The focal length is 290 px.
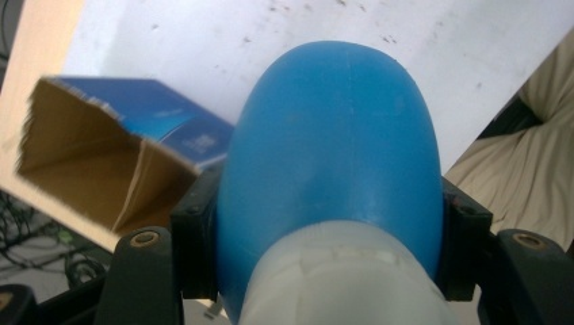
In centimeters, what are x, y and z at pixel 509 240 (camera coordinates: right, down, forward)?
(5.2, 1.8, 6.8)

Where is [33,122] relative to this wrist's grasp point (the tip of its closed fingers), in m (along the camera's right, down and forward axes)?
(-0.227, -0.042, 0.135)

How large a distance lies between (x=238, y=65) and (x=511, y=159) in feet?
1.546

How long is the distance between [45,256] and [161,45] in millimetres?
1482

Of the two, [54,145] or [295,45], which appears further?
[295,45]

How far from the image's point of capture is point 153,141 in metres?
0.233

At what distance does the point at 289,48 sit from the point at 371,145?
1.037ft

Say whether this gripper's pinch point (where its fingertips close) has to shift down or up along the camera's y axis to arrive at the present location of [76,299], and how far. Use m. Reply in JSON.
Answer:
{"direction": "down", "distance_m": 0.022}

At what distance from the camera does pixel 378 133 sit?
0.072m

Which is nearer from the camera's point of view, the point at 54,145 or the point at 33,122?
the point at 33,122

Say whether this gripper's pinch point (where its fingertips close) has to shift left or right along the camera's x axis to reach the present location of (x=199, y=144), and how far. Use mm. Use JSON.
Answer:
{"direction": "left", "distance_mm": 92}

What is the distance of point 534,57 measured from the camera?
1.089ft

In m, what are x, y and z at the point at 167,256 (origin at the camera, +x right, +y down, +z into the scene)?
(-0.026, 0.020, 0.063)

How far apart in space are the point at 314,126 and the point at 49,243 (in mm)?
1693

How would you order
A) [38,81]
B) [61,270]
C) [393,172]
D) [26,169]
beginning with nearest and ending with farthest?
[393,172], [38,81], [26,169], [61,270]

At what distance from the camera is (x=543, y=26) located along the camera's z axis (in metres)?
0.322

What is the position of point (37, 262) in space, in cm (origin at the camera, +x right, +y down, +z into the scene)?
(-116.1, 46.0, 135.3)

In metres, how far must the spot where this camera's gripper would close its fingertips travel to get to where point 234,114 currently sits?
0.293

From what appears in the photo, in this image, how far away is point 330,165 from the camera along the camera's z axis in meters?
0.069

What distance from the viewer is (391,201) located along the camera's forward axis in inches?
2.72

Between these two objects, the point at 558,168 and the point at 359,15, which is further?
the point at 558,168

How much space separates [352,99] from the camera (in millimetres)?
75

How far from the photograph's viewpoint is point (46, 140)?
0.271 m

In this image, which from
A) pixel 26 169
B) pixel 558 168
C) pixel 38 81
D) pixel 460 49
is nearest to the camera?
pixel 38 81

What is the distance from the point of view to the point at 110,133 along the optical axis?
35.9 centimetres

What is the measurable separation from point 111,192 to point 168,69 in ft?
0.564

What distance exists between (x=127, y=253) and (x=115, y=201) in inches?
10.69
